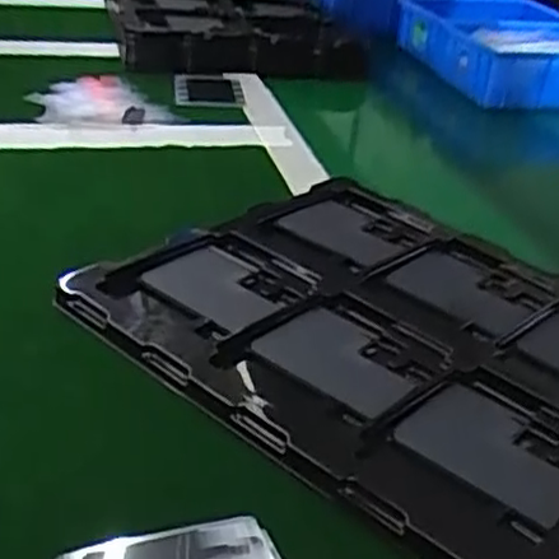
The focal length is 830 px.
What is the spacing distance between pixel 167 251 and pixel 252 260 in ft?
0.189

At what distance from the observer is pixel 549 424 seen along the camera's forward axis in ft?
1.470

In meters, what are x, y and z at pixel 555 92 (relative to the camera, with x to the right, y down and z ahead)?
(0.337, -0.227, 1.034)

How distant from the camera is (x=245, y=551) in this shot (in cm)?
34.9

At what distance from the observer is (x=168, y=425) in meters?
0.412

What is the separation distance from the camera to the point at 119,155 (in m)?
0.717

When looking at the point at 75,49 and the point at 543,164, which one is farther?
the point at 543,164

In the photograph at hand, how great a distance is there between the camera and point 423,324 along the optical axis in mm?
523

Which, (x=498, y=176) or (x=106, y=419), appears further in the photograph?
(x=498, y=176)

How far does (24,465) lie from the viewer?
39.0cm

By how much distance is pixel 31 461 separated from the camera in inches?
15.43

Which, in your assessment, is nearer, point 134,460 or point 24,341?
point 134,460

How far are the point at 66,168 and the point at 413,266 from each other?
0.994 ft

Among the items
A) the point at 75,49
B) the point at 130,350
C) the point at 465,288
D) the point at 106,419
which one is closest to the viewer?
the point at 106,419

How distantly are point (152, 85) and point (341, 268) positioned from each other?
37.8 centimetres

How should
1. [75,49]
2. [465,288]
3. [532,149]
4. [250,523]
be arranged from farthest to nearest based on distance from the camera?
[532,149] → [75,49] → [465,288] → [250,523]

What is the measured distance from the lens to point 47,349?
466mm

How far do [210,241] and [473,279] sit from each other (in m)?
0.186

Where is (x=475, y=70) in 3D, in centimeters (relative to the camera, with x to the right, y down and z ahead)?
(23.5, -25.0, 101.8)

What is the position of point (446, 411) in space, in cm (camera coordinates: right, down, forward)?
(9.0, 7.2, 44.6)

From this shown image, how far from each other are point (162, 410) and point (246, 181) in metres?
0.302

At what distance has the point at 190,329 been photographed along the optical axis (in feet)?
1.614

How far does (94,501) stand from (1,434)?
6.7 cm
